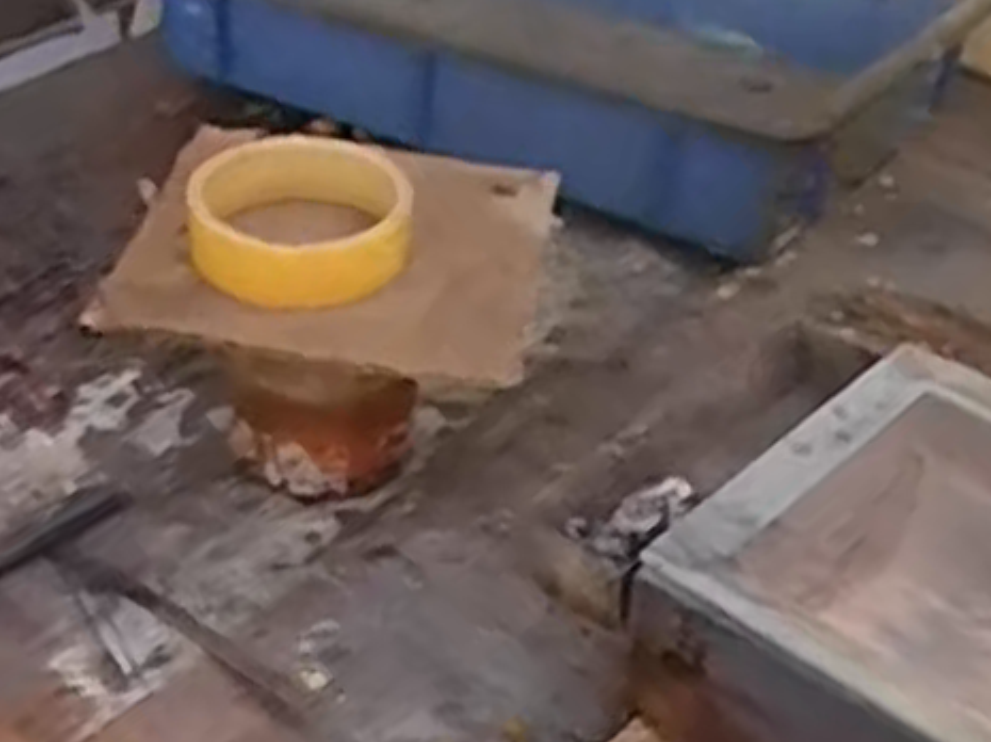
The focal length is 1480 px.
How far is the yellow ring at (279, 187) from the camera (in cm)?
57.7
